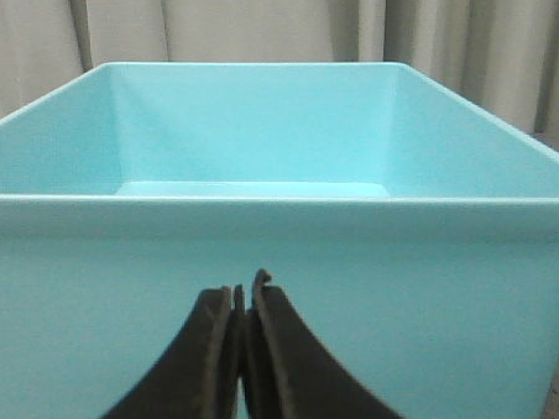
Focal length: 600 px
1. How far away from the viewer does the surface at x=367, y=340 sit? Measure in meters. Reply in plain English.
From the viewpoint of this photo, the surface at x=367, y=340 is 0.214m away.
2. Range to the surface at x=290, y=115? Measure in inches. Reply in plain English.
Relative to the camera, the surface at x=290, y=115 sits at a depth of 19.1in.
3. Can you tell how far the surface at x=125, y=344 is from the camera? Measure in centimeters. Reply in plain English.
The surface at x=125, y=344 is at a depth of 21.3cm.
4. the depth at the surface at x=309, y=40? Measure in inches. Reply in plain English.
Measured from the camera, the surface at x=309, y=40 is 25.5in away.
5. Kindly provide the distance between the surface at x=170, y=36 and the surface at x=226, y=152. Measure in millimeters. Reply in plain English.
The direct distance between the surface at x=170, y=36 and the surface at x=226, y=152 works out to 229mm.
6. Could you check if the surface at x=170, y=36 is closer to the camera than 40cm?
No
